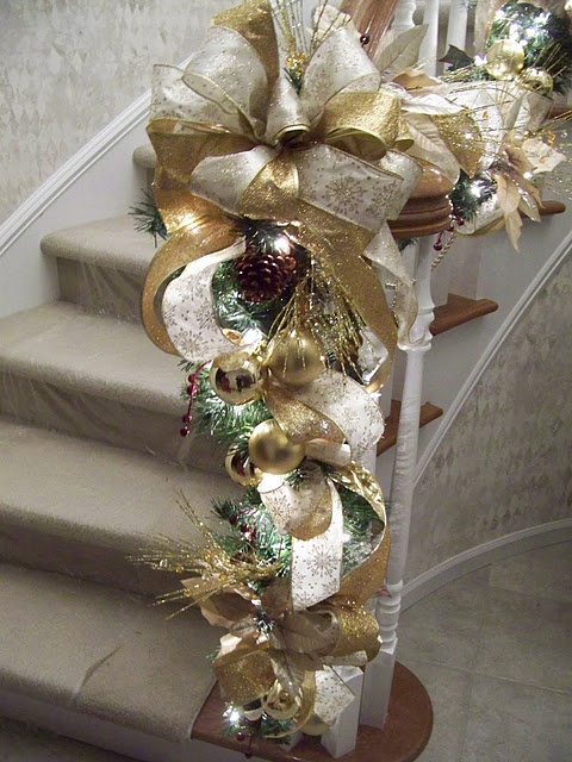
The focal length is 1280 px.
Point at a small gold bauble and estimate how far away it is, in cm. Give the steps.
Position in the image: (296, 358)
Opposite edges: (266, 362), (323, 355)
Apparent size = √((323 − 266)² + (362 − 355)²) = 57 px
Actual size ≈ 7.3 cm
Depth = focal length × actual size / apparent size = 1280 × 7.3 / 57 = 163.9 cm
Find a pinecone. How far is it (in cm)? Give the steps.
Position in the image: (266, 268)
Opposite edges: (247, 300), (284, 235)
Apparent size = √((284 − 247)² + (300 − 235)²) = 75 px
Actual size ≈ 9.4 cm
Depth = focal length × actual size / apparent size = 1280 × 9.4 / 75 = 160.4 cm
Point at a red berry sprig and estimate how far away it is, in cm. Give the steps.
Position in the image: (191, 399)
Opposite edges: (182, 436), (204, 362)
Apparent size = √((204 − 182)² + (436 − 362)²) = 77 px
Actual size ≈ 11.0 cm
Depth = focal length × actual size / apparent size = 1280 × 11.0 / 77 = 182.9 cm
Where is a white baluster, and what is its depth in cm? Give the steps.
Position in the image: (399, 498)
Opposite edges: (374, 726), (431, 237)
Apparent size = √((431 − 374)² + (726 − 237)²) = 492 px
Actual size ≈ 83.0 cm
Depth = focal length × actual size / apparent size = 1280 × 83.0 / 492 = 215.9 cm
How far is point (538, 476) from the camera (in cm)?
315.2
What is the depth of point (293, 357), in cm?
161.0
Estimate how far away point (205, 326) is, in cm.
153.8
